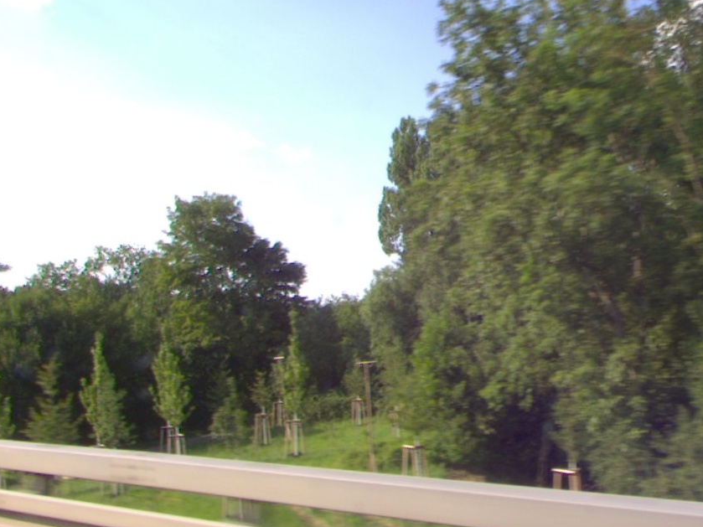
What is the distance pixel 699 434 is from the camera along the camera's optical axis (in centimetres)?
2070

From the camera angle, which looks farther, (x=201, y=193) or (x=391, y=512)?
(x=201, y=193)

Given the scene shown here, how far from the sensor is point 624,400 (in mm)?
27181

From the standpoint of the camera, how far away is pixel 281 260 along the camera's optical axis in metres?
65.5

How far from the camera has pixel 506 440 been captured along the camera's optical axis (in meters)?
45.3

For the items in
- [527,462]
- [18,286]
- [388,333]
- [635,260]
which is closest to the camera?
[635,260]

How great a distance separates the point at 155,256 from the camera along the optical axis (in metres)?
67.4

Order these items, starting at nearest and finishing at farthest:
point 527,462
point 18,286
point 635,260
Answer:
point 635,260 → point 527,462 → point 18,286

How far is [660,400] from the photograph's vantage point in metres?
27.1

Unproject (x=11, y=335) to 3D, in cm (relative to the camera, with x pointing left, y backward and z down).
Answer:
(1890, -5162, 413)

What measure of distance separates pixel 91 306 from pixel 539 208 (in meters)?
36.6

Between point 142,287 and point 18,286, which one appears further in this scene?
point 142,287

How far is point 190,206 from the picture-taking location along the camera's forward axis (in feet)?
218

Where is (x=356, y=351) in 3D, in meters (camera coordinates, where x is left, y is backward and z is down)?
(-0.43, -61.62, 6.22)

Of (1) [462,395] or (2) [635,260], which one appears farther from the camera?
(1) [462,395]

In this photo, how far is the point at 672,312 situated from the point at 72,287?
39177 mm

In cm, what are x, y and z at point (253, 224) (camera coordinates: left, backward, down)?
(743, -6872, -284)

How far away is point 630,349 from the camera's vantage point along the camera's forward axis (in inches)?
1021

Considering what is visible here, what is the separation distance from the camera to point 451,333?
1481 inches

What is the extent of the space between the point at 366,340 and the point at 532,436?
22802mm

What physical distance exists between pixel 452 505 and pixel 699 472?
777cm

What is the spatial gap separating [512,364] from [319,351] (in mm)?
29532

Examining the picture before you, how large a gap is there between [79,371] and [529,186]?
35600mm
